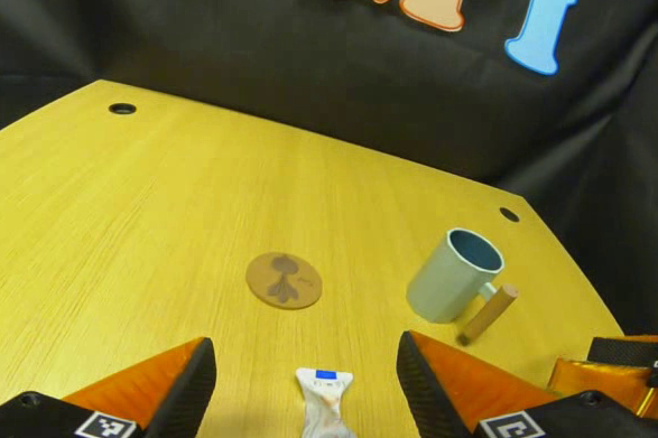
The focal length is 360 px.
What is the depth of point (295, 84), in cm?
70.7
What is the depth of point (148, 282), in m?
0.311
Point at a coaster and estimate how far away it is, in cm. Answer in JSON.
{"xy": [283, 278], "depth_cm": 37.1}
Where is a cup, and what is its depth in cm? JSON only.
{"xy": [457, 272], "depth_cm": 33.3}
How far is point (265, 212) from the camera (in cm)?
47.7
